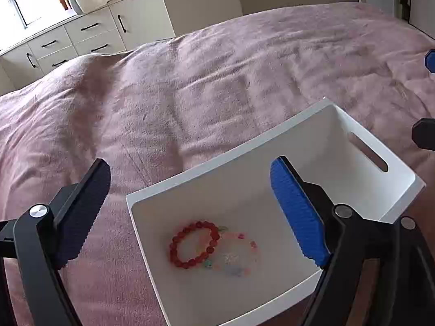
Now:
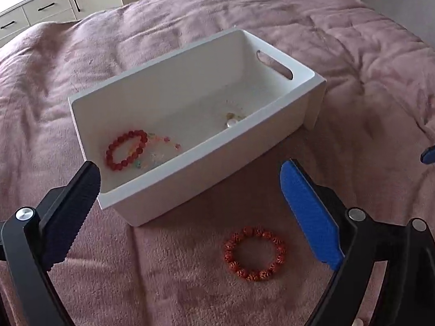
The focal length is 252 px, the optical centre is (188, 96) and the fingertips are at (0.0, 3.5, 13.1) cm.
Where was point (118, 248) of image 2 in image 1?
out of view
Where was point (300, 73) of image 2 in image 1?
[397, 168]
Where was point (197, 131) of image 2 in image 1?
[275, 225]
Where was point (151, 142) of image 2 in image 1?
[223, 238]
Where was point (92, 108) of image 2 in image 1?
[155, 208]
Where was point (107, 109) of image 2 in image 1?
[174, 208]
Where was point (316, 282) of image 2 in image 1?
out of view
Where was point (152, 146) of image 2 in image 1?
[224, 244]
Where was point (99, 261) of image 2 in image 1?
out of view
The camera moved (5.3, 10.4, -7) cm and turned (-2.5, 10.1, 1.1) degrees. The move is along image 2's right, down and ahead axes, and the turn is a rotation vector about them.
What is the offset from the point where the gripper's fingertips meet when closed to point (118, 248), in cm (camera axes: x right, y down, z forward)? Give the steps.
Same point in image 1: out of view, so can't triangulate
Depth by eye ~ 25.2 cm
Right of the camera ~ -8.3 cm
Down from the camera ~ 18.2 cm
Offset = (right, down, depth) - fingertips = (-8.3, 18.2, 25.2) - (0.0, 3.5, 13.1) = (-8.3, 14.7, 12.1) cm
Between the fingers? no
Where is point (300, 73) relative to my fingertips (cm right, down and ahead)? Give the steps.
Same point in image 1: (397, 168)
Lens distortion: too large to triangulate
Depth by eye ~ 31.9 cm
Right of the camera ~ 15.4 cm
Down from the camera ~ -3.2 cm
Offset = (right, down, depth) - fingertips = (15.4, -3.2, 31.9) - (0.0, 3.5, 13.1) = (15.4, -6.7, 18.8) cm
Between the fingers? no
